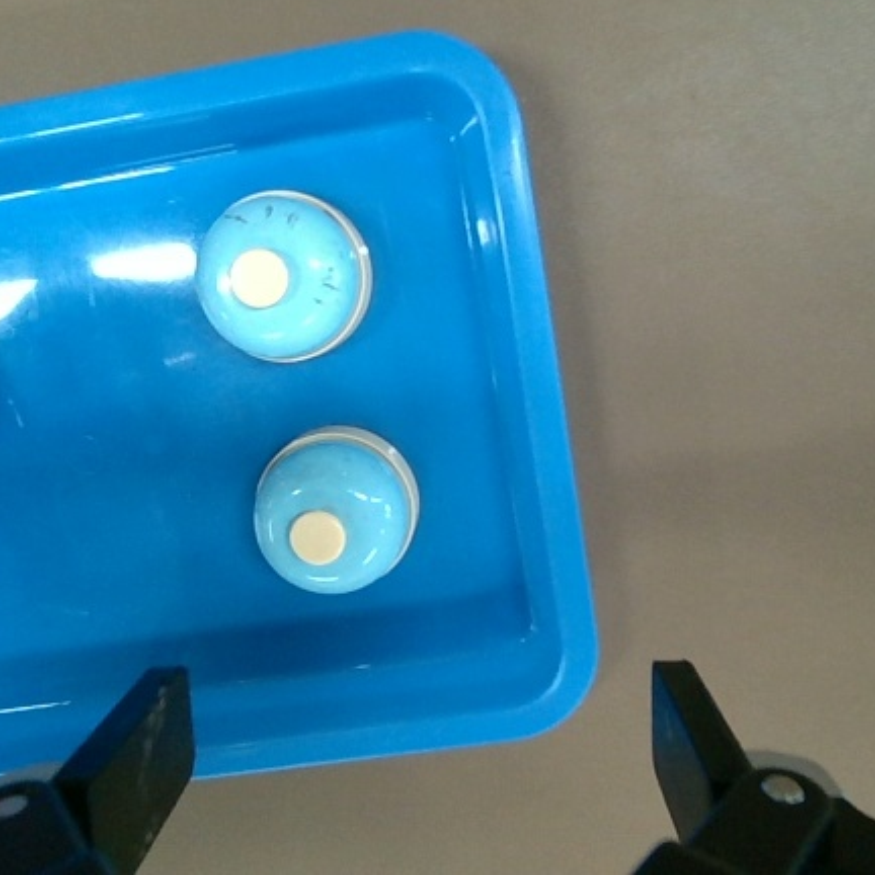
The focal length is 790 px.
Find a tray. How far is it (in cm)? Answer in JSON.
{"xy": [3, 586], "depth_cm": 33.2}
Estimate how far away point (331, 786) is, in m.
0.34
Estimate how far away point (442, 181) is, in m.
0.30
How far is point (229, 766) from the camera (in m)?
0.31
